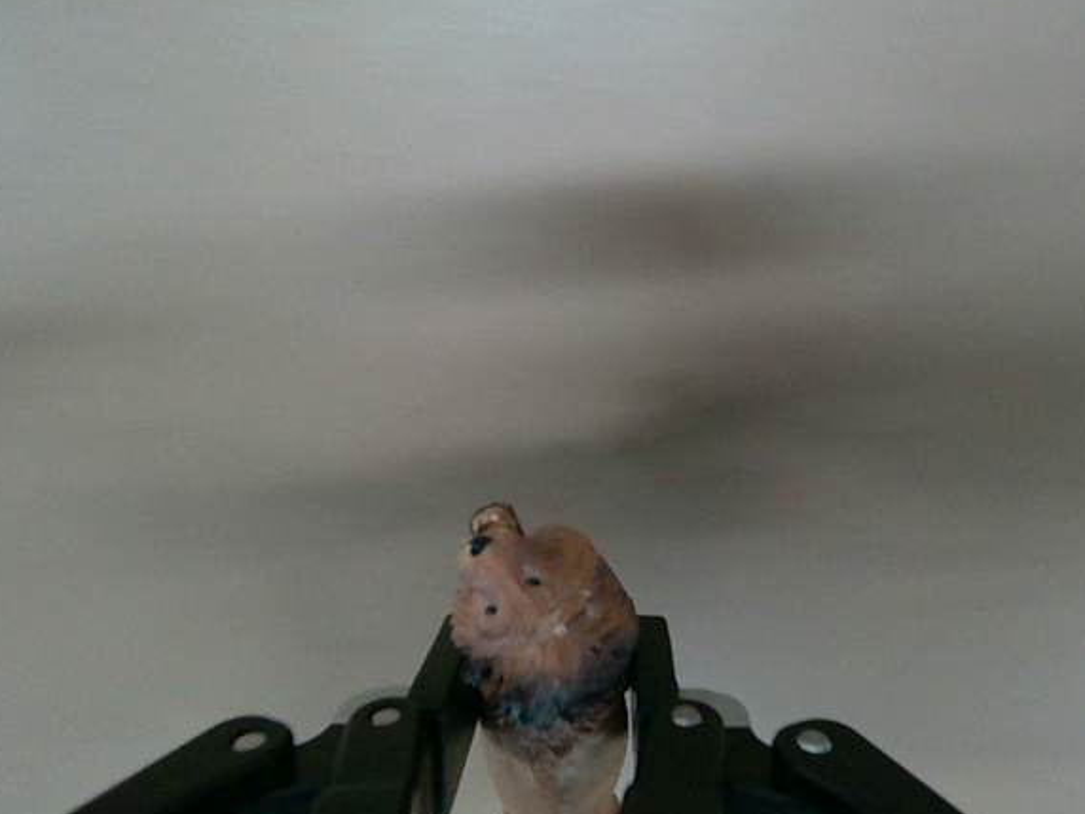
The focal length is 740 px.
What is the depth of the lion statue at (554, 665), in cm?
13.2
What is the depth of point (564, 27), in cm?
21.8
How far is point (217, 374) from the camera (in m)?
0.264
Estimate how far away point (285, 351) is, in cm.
26.0
